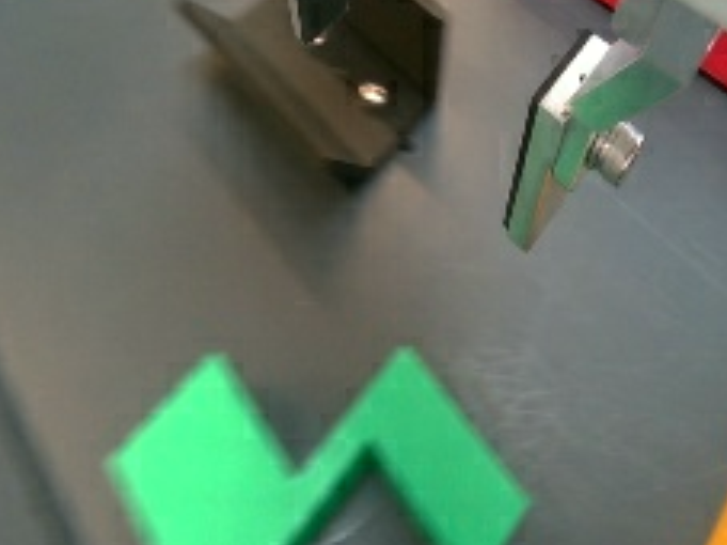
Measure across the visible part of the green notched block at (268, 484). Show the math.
Actual size ≈ 14.1 cm
Opposite edges: (116, 484), (517, 484)
Size in pixels = 517 - 116 = 401 px
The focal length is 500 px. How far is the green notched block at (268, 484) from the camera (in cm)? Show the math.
Depth = focal length · actual size / size in pixels = 500 · 14.1 / 401 = 17.6 cm
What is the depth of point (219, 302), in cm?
23.6
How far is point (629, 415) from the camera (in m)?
0.215
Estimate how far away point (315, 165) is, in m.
0.269
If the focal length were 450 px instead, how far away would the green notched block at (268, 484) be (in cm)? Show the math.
Depth = focal length · actual size / size in pixels = 450 · 14.1 / 401 = 15.8 cm
